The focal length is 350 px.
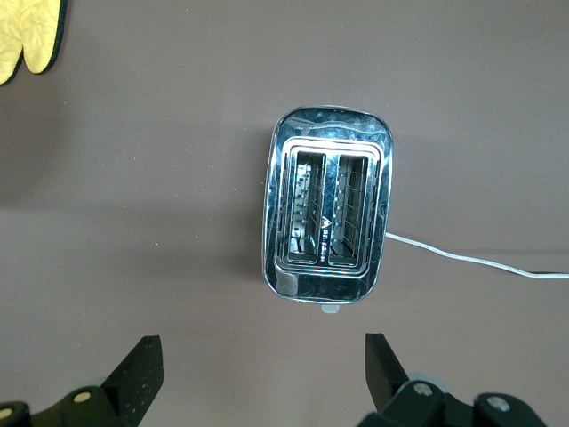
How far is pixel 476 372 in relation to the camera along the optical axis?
65.0 cm

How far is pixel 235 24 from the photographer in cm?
56.9

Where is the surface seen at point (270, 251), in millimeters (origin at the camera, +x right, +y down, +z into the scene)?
(-20, 46, 437)

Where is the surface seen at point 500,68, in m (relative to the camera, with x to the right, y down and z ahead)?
(0.362, -0.248, 0.578)

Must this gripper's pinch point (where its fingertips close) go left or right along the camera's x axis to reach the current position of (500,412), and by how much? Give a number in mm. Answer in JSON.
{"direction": "right", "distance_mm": 69}

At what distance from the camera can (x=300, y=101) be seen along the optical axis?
58.5 centimetres

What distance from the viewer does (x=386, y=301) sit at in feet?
2.071

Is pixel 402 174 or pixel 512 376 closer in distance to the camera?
pixel 402 174

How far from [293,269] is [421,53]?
0.426 metres

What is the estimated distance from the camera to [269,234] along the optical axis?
433 mm

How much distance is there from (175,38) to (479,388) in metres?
0.843

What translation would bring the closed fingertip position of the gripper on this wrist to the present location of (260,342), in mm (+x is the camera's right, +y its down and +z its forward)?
(-39, 178, 477)

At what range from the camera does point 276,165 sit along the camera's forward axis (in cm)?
42.2

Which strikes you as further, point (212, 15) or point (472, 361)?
point (472, 361)

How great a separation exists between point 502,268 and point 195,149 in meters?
0.592

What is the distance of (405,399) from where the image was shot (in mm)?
101

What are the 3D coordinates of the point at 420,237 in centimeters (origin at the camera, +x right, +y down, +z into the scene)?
(24.1, 4.1, 61.5)

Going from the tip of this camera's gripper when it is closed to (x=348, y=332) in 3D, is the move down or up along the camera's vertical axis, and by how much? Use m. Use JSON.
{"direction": "down", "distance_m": 0.159}

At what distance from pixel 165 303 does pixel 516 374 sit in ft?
2.215

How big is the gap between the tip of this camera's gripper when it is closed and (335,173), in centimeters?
29.2

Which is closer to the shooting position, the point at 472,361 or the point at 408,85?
the point at 408,85

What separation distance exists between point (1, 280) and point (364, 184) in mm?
663

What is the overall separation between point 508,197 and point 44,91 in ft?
2.715

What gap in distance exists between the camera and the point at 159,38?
22.49 inches

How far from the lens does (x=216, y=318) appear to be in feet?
2.083
